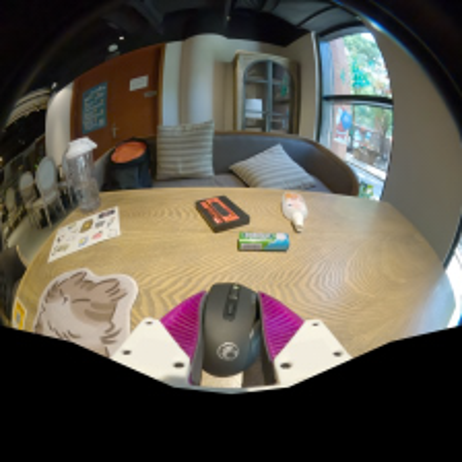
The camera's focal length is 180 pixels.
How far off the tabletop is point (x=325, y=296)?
0.000 metres
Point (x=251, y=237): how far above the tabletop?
0.018 metres
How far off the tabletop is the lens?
0.203 metres
